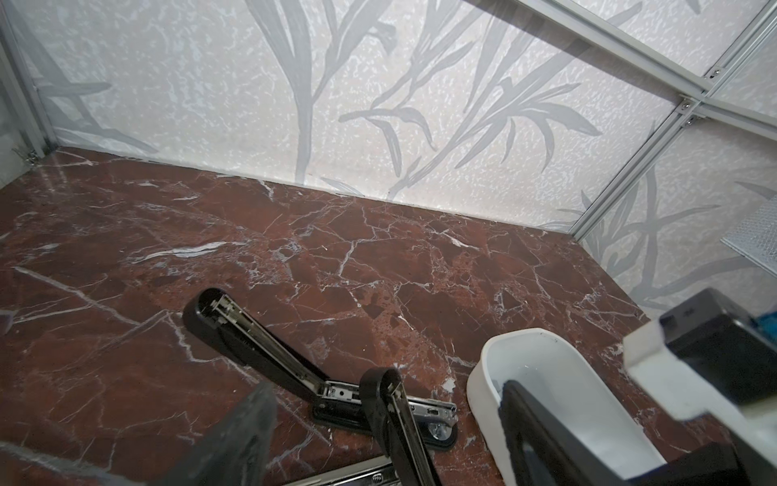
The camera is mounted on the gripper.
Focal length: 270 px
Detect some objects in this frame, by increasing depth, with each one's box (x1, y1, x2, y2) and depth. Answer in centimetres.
- black stapler: [183, 288, 457, 450], 19.6 cm
- white plastic container: [467, 328, 665, 486], 38.3 cm

